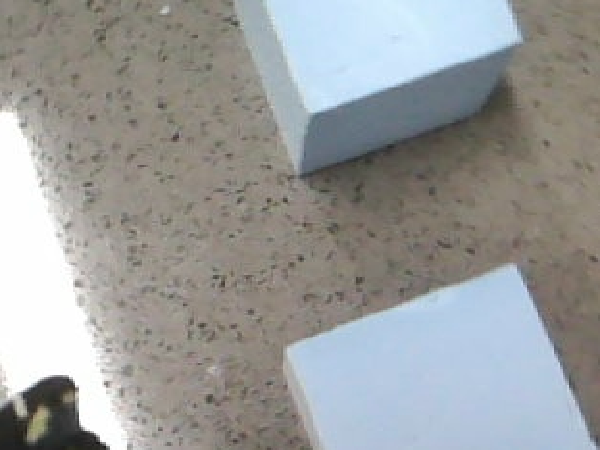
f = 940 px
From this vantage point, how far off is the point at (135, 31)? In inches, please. 11.6 inches
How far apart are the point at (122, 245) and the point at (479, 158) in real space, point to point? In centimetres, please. 11.0 centimetres
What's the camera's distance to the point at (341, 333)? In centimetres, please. 21.9 centimetres
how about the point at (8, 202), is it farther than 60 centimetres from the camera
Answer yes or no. no
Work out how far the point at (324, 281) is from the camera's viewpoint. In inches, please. 11.0 inches
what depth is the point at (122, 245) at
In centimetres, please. 28.1 centimetres
